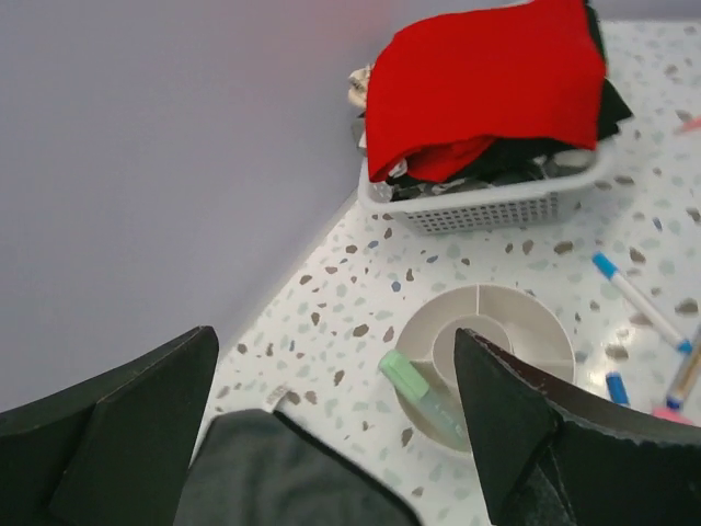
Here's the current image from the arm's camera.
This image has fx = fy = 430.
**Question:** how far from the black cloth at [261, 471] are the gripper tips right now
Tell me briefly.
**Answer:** 15.4 inches, roughly.

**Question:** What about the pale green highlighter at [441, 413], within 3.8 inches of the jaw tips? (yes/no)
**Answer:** No

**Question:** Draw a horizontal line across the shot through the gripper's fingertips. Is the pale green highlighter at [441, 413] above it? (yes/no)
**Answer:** No.

